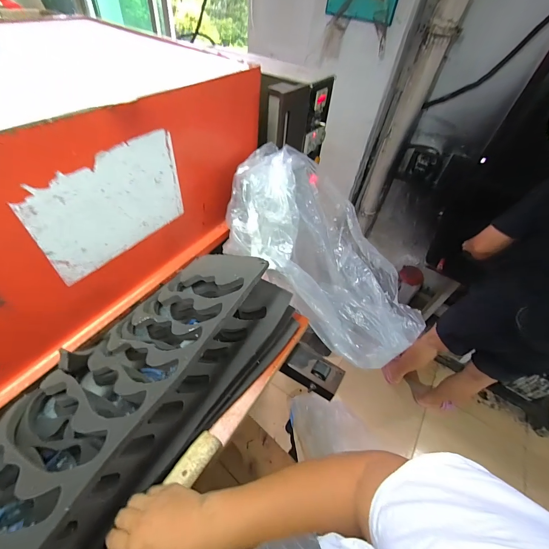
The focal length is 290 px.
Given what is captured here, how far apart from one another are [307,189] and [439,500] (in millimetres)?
597

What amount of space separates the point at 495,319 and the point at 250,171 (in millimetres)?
1034

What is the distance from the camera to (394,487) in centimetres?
26.8

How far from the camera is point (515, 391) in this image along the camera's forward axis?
166.5cm

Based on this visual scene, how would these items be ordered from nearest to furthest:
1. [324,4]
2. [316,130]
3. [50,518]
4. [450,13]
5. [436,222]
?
[50,518]
[316,130]
[450,13]
[324,4]
[436,222]

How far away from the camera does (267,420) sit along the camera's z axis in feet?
4.570

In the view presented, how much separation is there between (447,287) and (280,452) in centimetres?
119.1

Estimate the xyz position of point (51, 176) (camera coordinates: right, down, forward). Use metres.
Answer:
(-0.280, -0.123, 0.361)

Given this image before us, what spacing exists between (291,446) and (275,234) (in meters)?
1.207

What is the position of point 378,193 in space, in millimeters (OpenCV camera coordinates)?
(596, -459, 1622)

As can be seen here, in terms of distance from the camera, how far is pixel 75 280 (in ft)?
1.497

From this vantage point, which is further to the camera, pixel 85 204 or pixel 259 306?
pixel 259 306

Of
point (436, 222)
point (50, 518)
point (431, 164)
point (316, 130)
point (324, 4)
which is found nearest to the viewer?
point (50, 518)

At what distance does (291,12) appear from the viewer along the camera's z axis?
1477 mm

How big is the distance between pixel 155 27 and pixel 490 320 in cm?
279.0

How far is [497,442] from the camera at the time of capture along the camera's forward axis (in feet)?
5.137

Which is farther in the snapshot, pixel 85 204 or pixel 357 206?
pixel 357 206

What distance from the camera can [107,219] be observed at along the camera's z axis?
0.455 m

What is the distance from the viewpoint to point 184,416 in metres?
0.459

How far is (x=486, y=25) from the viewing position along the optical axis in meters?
1.012

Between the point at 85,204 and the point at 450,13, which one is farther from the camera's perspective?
the point at 450,13

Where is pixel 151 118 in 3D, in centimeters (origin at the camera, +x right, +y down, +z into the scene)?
(-18.6, -23.7, 43.3)

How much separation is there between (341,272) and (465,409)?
4.528 feet
